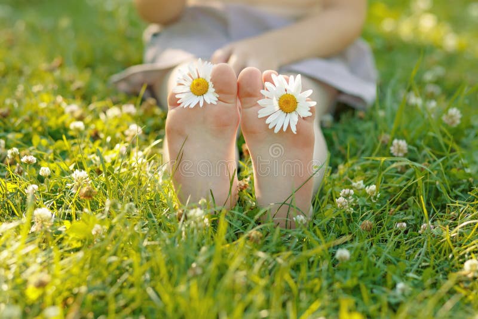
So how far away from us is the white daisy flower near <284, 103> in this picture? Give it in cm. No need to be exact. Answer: 70 cm
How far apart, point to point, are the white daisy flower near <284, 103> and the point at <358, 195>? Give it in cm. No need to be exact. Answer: 13 cm
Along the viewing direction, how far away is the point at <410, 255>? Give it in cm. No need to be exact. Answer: 69 cm
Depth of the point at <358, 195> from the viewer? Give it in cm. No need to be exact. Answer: 75 cm
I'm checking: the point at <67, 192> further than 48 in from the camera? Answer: No
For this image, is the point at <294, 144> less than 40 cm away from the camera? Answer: No
